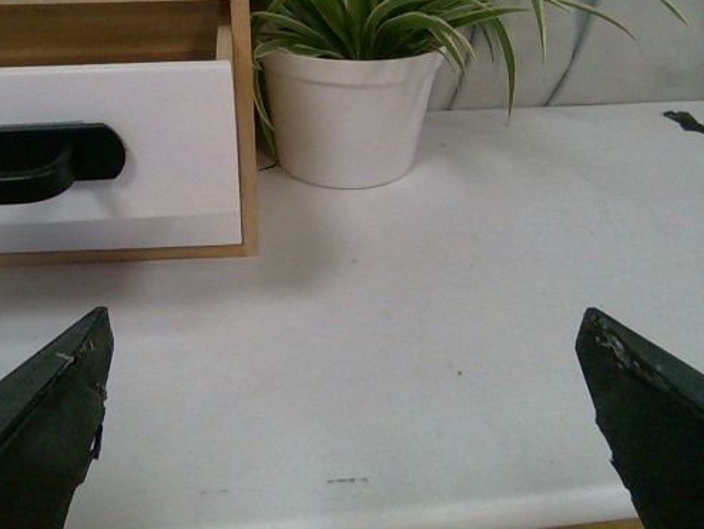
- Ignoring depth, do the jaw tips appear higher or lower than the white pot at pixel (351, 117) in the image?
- lower
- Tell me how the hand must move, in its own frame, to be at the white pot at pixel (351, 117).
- 4.6 centimetres right, then 11.8 centimetres down, then 38.0 centimetres forward
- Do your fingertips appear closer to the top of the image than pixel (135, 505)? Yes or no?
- yes
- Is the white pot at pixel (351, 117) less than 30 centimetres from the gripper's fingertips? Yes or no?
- no
